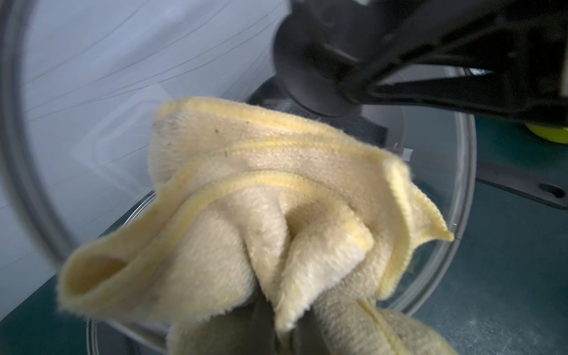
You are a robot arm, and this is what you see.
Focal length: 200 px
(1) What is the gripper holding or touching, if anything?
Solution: The gripper appears to be holding a pale yellow cloth.
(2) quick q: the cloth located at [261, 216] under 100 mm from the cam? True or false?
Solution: true
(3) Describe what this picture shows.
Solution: A crumpled pale yellow cloth is bunched up in front of a clear round-rimmed object, with a black object behind it and a dark green surface below.
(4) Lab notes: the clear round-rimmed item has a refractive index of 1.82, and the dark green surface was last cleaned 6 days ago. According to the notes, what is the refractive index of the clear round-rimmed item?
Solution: 1.82
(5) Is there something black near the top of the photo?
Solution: Yes, there is.
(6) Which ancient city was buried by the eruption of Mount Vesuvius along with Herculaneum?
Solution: Pompeii
